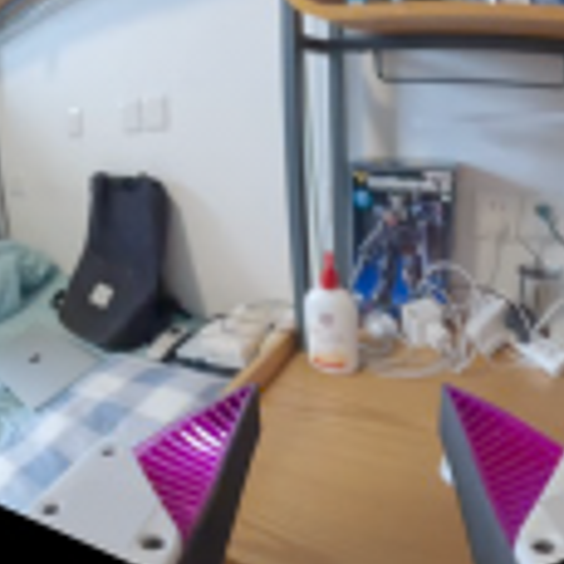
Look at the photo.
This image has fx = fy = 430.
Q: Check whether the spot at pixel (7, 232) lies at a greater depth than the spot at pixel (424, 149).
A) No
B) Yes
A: B)
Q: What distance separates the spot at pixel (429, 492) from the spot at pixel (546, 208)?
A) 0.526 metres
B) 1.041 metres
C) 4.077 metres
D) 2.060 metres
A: A)
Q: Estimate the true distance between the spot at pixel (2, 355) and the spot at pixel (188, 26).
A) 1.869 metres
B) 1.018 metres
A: B)
